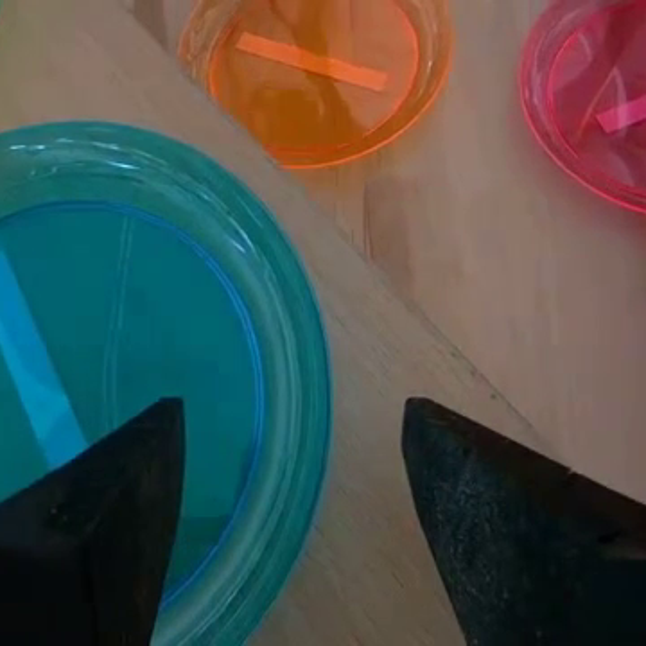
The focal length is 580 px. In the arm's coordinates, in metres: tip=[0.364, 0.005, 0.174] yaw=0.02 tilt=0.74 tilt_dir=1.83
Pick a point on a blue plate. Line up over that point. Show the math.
Blue plate: at (61, 284)
Spot straight below the gripper: (321, 452)
Offset right in the image ≈ -0.071 m
Offset up in the image ≈ 0.048 m
Image right, in the arm's axes = (cos(yaw), sin(yaw)) = (cos(0.02), sin(0.02)) = (1.000, 0.020)
Image up, in the arm's axes = (-sin(yaw), cos(yaw)) = (-0.020, 1.000)
Move = offset right × image right + offset up × image up = -0.071 × (1.000, 0.020) + 0.048 × (-0.020, 1.000) = (-0.072, 0.047) m
Goal = tip + move = (0.364, 0.005) + (-0.072, 0.047) = (0.292, 0.052) m
Length of the move = √((-0.072)² + 0.047²) = 0.086 m
Lined up before the move (within 0.02 m)? 0.086 ≥ 0.02, so no
